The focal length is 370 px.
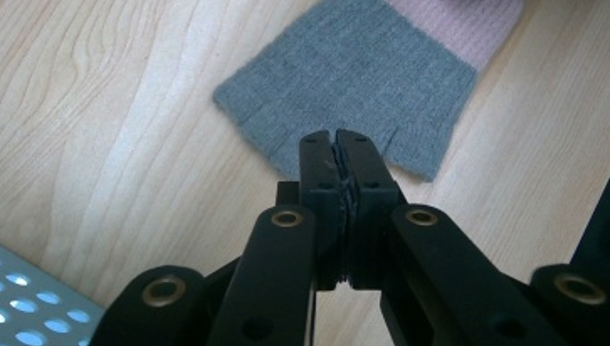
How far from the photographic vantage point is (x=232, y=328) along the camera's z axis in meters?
0.05

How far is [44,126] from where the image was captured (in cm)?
18.5

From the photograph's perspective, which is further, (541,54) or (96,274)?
(541,54)

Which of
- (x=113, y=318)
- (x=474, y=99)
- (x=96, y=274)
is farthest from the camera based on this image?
(x=474, y=99)

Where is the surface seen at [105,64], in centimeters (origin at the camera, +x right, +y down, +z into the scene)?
(-10.5, -5.7, 19.0)

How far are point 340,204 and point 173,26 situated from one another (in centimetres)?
15.9

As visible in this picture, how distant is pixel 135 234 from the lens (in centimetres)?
18.2

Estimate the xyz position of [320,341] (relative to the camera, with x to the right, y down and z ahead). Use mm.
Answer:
(8, 84, 182)

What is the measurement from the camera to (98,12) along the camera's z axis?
0.634 ft

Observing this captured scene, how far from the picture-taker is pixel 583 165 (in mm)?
202

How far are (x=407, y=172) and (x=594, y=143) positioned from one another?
111mm

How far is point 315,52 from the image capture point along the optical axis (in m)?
0.20

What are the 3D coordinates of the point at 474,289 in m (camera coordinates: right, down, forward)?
(0.027, 0.018, 0.057)

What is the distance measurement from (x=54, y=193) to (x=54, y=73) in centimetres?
6.3

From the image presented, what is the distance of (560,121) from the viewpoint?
0.20m

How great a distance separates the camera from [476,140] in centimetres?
20.0

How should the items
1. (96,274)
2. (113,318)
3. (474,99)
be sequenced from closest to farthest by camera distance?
(113,318)
(96,274)
(474,99)

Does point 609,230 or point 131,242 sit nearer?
point 131,242

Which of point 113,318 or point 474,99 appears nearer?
point 113,318

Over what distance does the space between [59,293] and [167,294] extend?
0.14 meters

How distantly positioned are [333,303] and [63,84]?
0.18m

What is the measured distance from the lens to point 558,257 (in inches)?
7.72
